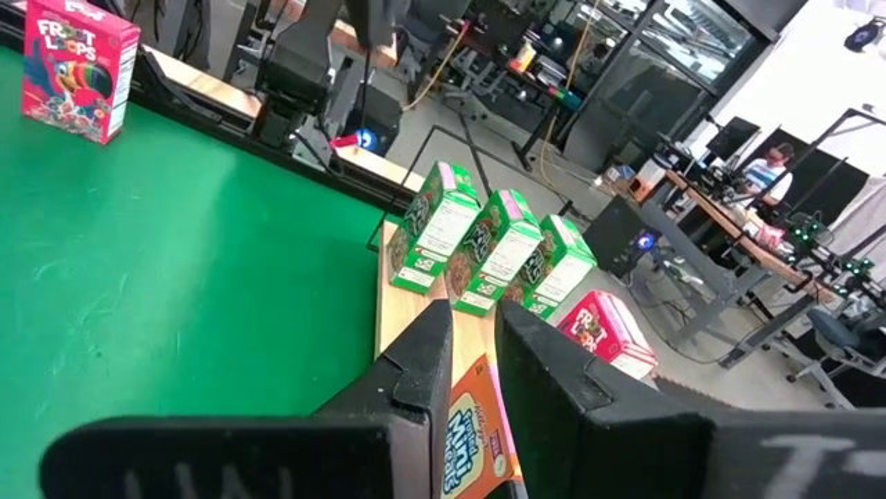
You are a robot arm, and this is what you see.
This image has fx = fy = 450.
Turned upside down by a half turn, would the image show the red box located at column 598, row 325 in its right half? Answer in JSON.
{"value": "no"}
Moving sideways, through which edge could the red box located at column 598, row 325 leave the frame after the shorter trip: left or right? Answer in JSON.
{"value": "right"}
